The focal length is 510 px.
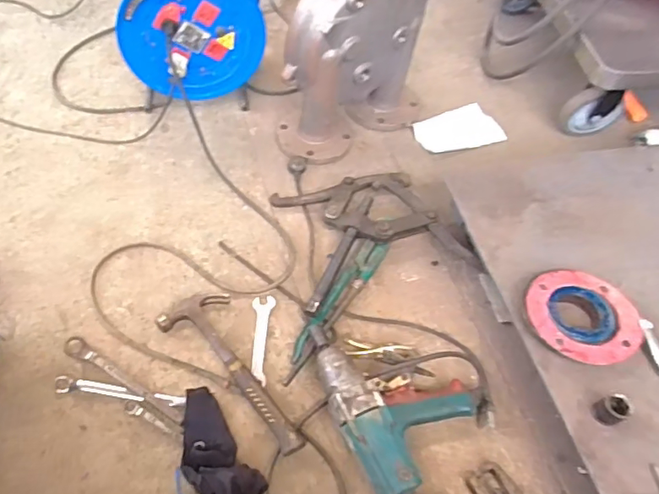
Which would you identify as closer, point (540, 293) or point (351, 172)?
point (540, 293)

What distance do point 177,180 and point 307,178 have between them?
284 millimetres

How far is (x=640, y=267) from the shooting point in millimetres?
954

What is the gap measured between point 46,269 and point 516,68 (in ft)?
3.74

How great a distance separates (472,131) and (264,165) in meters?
0.48

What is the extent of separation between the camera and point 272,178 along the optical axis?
1.10m

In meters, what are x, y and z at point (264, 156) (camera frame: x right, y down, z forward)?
(-0.152, -0.201, 1.128)

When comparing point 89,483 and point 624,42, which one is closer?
point 89,483

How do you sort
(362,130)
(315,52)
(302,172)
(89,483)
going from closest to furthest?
(89,483), (315,52), (302,172), (362,130)

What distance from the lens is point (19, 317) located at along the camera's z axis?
2.682 feet

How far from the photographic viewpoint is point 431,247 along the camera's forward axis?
3.417 ft

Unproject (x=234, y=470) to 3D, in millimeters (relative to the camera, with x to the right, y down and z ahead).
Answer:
(-138, 320, 702)

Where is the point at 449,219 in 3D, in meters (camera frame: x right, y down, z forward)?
(0.221, -0.053, 1.055)

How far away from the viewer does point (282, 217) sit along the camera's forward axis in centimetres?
103.7

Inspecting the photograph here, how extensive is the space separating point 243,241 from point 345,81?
382 mm

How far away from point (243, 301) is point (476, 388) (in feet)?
1.35

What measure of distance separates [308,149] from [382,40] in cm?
25.7

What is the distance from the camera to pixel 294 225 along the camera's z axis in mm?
1030

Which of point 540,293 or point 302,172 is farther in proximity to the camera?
point 302,172

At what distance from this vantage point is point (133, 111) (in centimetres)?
116.7

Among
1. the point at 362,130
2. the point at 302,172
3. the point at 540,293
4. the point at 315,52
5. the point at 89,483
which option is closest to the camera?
the point at 89,483

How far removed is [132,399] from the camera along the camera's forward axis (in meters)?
0.77

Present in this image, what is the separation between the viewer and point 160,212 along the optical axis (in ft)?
3.29
